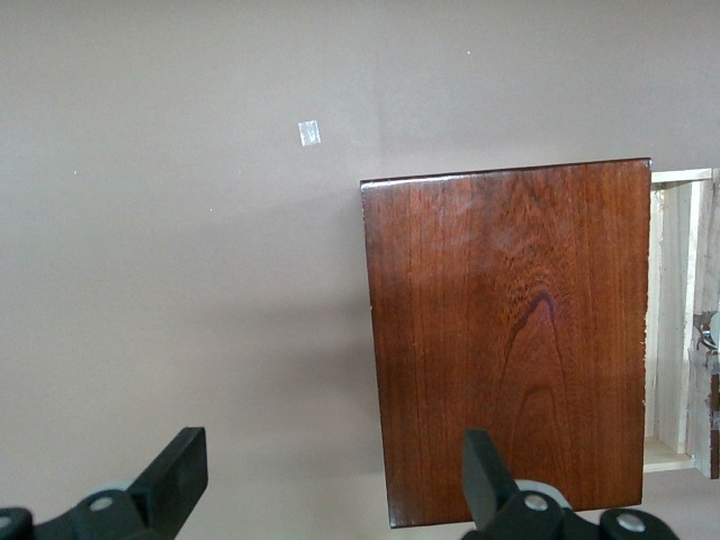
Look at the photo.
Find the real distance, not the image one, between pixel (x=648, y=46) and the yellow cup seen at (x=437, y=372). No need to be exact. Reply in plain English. This photo doesn't show any yellow cup.
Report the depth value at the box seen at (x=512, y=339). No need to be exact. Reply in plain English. Roughly 40 cm from the viewpoint.
